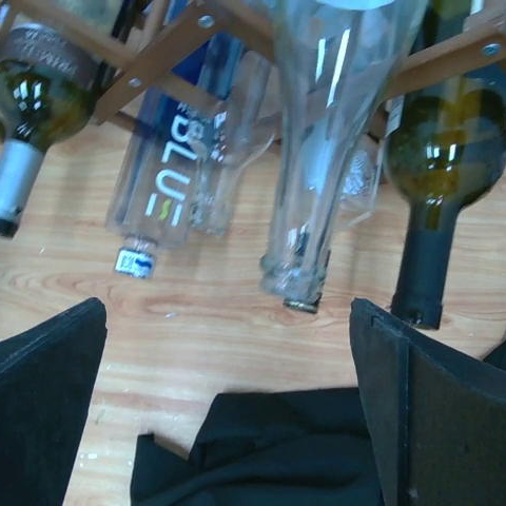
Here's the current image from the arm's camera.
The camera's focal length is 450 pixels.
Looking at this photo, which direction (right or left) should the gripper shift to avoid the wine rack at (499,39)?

left

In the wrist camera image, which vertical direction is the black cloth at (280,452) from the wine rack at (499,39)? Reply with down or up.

down

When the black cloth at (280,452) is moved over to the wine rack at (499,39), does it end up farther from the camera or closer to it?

closer

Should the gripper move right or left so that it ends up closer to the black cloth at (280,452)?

right

